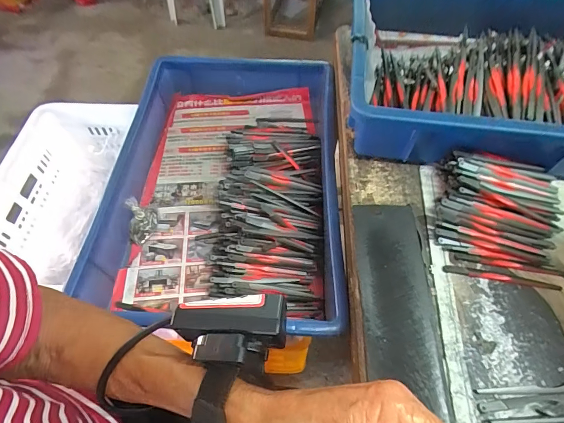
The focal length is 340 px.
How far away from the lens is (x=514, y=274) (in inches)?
12.44

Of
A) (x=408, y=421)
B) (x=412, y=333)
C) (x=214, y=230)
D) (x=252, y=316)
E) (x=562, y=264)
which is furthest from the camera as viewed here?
(x=214, y=230)

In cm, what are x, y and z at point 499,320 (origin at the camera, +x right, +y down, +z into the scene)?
(18.6, 9.4, 29.4)

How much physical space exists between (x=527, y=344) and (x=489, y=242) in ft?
0.293

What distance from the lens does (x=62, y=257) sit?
0.568 m

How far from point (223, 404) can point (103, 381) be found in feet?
0.330

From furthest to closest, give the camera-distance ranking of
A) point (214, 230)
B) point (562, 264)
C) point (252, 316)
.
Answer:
1. point (214, 230)
2. point (562, 264)
3. point (252, 316)

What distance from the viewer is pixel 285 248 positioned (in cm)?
41.2

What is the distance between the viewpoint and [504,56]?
0.349m

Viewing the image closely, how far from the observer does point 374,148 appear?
14.82 inches

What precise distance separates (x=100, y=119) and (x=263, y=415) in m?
0.582

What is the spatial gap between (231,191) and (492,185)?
0.285 metres

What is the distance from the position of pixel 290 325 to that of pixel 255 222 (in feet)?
0.411

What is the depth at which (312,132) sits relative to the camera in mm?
564

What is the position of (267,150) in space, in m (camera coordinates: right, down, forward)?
(-0.020, -0.085, 0.481)

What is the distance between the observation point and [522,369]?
0.898 feet

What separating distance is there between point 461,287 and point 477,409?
96 millimetres

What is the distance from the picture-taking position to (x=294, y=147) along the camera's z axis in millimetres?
496

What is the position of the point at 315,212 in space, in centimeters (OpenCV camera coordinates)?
(4.3, 0.1, 44.5)

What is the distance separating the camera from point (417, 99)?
1.219 feet

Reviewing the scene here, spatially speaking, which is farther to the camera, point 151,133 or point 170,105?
point 170,105

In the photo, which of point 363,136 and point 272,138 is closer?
point 363,136

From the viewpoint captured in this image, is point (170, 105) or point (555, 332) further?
point (170, 105)
